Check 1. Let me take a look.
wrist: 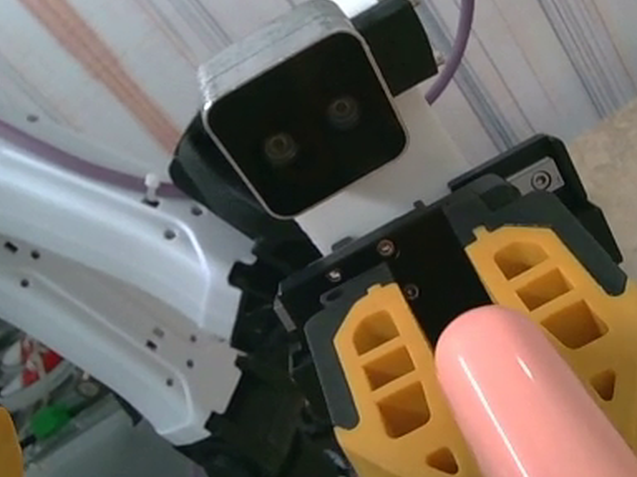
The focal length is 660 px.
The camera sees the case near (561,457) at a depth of 0.09 meters.
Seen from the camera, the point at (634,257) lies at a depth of 0.52 meters.
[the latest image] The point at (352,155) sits 0.16 meters from the camera.
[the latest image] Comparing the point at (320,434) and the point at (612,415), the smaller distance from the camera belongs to the point at (612,415).
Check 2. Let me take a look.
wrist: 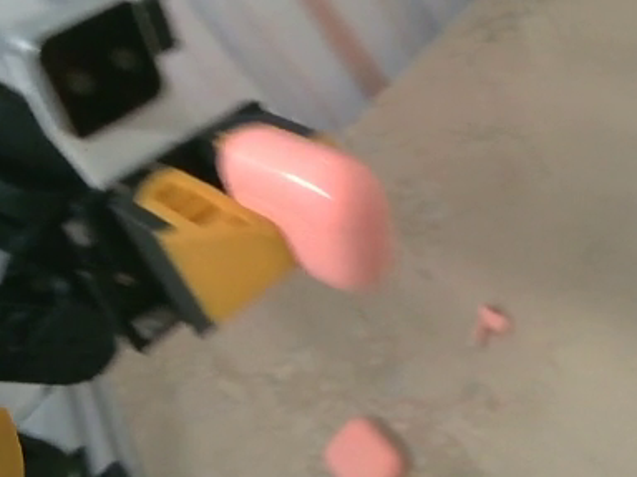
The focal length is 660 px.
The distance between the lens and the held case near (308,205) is 0.18 meters.
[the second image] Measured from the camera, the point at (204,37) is 0.74 meters away.
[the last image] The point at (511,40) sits 0.70 meters from the camera.
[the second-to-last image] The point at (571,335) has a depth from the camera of 0.14 meters.
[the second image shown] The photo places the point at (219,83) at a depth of 0.77 meters.
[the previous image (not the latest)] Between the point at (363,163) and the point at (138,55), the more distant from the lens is the point at (138,55).
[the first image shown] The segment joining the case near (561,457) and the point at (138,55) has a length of 0.65 meters.
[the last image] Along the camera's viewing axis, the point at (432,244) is 0.57 meters out.
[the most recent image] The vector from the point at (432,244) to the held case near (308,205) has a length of 0.41 meters.
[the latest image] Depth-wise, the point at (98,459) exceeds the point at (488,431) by 0.22 meters.
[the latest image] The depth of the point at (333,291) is 0.61 meters.
